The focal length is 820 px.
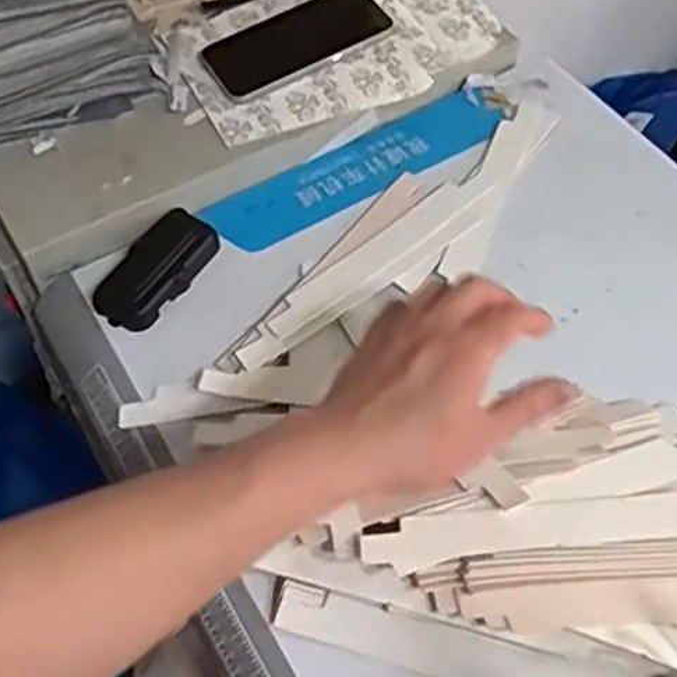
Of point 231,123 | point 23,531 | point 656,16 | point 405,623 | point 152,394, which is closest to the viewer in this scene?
point 23,531

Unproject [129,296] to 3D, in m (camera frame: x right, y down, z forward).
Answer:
(-0.157, -0.031, 0.607)

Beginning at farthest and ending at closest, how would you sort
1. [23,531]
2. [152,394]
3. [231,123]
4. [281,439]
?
[231,123] > [152,394] > [281,439] > [23,531]

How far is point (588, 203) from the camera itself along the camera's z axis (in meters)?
0.67

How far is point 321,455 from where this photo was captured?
0.42 m

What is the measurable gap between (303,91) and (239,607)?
16.72 inches

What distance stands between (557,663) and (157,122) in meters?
0.50

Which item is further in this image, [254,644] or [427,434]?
[254,644]

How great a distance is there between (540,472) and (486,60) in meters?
0.40

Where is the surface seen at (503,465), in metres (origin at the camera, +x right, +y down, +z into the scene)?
(0.104, 0.081, 0.523)

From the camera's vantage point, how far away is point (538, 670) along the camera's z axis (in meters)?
0.48

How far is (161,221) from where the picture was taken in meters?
0.65

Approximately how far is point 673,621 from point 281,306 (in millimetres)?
330

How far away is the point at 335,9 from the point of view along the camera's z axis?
737 mm

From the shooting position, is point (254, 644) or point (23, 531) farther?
point (254, 644)

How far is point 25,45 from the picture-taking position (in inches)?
23.71

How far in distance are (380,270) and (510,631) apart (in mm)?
281

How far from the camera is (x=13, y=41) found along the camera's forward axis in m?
0.59

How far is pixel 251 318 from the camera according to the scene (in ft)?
2.01

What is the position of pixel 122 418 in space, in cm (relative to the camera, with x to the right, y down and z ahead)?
(-15.3, 5.6, 57.3)

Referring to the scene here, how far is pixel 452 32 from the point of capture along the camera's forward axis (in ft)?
2.42

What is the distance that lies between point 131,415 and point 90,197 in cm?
18.1

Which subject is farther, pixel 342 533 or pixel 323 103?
pixel 323 103
